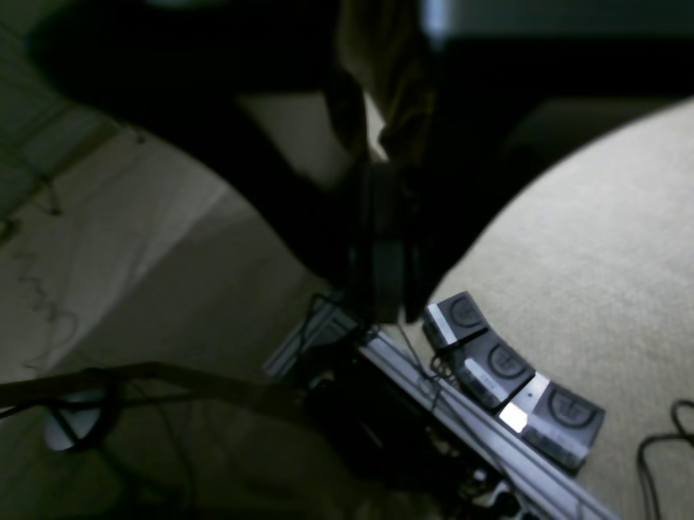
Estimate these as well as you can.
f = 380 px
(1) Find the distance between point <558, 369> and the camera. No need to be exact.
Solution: 0.68m
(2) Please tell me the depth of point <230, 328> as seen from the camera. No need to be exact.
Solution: 1.03m
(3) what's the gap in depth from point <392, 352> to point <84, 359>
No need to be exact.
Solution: 0.42m
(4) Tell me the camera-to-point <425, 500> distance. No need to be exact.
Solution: 0.65m
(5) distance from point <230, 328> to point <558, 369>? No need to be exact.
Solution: 0.77m
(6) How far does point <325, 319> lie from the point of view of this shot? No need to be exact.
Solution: 0.85m
